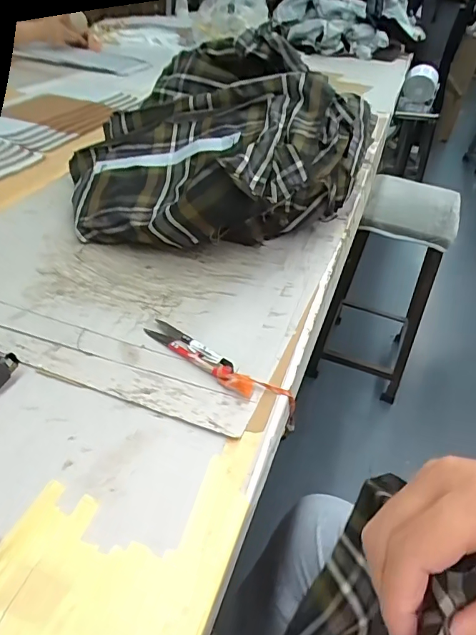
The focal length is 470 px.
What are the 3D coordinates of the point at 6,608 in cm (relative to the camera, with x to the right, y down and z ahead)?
(-12.8, 16.1, 25.9)

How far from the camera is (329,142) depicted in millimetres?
586

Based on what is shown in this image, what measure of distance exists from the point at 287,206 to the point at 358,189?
24.4 cm

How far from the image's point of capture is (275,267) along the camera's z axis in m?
0.56

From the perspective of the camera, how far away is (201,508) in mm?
316

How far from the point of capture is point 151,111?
68.3 centimetres

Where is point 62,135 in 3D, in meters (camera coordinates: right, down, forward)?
(-0.328, -0.340, 0.872)

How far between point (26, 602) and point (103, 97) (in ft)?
3.70

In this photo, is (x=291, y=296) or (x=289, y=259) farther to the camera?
(x=289, y=259)

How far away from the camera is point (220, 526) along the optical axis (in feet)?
1.01

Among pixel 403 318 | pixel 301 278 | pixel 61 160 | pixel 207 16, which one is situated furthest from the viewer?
pixel 403 318

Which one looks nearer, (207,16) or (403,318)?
(207,16)

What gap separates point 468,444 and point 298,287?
73.57 inches

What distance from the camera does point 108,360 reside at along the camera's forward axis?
0.42m

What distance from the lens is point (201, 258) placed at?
1.862ft

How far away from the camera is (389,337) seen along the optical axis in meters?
1.62

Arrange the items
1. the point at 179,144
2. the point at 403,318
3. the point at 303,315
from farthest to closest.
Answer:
1. the point at 403,318
2. the point at 179,144
3. the point at 303,315

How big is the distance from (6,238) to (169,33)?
1.40 metres

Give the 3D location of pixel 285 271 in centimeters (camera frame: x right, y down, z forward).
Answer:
(5.6, -5.4, 55.1)

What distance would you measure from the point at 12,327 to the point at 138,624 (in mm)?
295

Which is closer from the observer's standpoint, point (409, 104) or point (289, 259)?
point (289, 259)

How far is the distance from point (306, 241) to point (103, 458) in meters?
0.38

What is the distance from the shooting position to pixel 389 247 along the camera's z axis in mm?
1324
